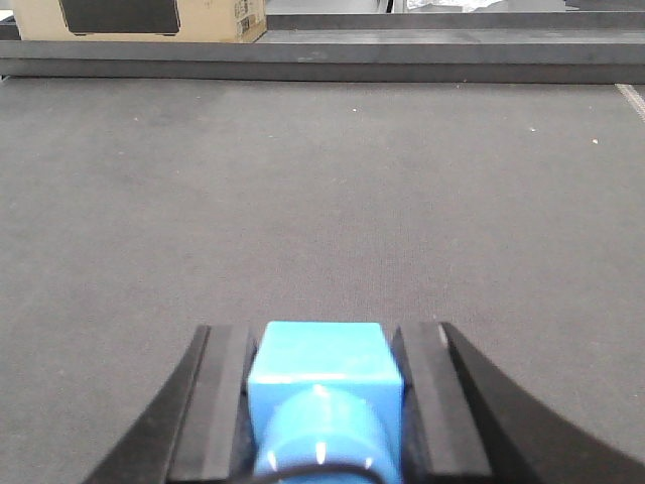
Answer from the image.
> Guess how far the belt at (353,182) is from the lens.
It's 73.6 cm away.
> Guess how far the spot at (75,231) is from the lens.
It's 67.1 cm away.
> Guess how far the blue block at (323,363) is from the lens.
It's 10.2 cm away.
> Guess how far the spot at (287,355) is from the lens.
It's 10.4 cm away.
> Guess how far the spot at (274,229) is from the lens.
It's 65.8 cm away.
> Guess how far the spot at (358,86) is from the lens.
It's 97.6 cm away.
